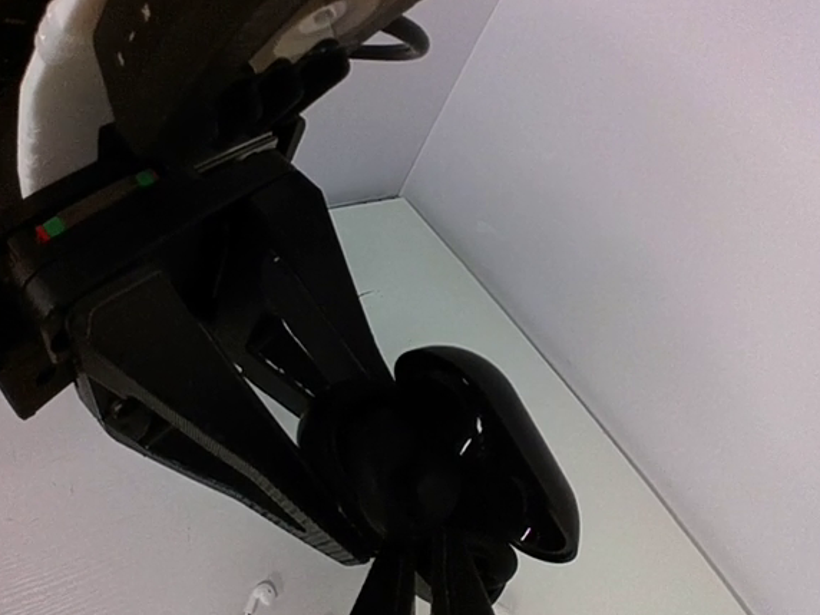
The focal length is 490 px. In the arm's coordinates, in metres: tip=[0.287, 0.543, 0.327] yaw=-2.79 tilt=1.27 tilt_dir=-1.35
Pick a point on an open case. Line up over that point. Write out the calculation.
Open case: at (402, 468)
Going straight down, the gripper lands at: (415, 556)
Error right in the image: about -0.008 m
Error up in the image: about 0.014 m
Image right, in the arm's axes = (cos(yaw), sin(yaw)) = (cos(-2.79), sin(-2.79)) = (-0.939, -0.344)
Image up, in the arm's axes = (-sin(yaw), cos(yaw)) = (0.344, -0.939)
Move = error right * image right + error up * image up = -0.008 * (-0.939, -0.344) + 0.014 * (0.344, -0.939) = (0.012, -0.010) m
New position = tip + move = (0.287, 0.543) + (0.012, -0.010) = (0.299, 0.533) m
Length of the move = sqrt(0.012^2 + (-0.010)^2) = 0.016 m
Already lined up (within 0.02 m)? 0.016 < 0.02, so yes
